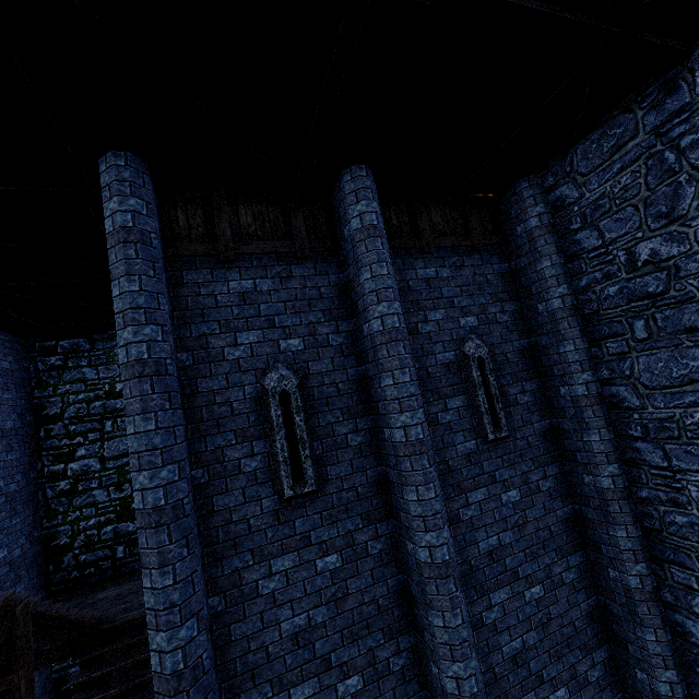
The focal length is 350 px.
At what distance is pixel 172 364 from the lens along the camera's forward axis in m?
3.91

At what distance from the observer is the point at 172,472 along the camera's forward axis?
143 inches

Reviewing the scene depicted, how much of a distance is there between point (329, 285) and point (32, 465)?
990cm

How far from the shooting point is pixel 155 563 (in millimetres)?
3395

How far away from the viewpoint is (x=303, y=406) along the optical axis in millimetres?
4883

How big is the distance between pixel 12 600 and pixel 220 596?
319 centimetres

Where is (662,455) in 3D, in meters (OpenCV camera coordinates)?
(4.55, 1.55, 5.09)

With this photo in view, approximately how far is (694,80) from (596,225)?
1845mm

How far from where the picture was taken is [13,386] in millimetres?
9000

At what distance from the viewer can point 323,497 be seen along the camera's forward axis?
4.82 m

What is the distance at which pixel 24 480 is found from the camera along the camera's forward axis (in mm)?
8891

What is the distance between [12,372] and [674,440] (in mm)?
13920

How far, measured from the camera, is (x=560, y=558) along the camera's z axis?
5.87 meters

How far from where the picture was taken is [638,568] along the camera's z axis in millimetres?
5387

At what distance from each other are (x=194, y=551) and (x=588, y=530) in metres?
6.22

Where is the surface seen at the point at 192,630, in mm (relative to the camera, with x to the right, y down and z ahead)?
(-1542, 2768, 3439)

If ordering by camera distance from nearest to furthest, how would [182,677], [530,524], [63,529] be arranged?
1. [182,677]
2. [530,524]
3. [63,529]

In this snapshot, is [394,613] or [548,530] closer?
[394,613]

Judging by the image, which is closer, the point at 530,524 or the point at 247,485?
the point at 247,485

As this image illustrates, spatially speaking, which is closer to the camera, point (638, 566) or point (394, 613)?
point (394, 613)

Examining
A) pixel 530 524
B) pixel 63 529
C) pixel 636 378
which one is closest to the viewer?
pixel 636 378

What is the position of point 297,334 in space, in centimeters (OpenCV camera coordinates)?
(-76, -22, 513)

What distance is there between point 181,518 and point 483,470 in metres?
4.45
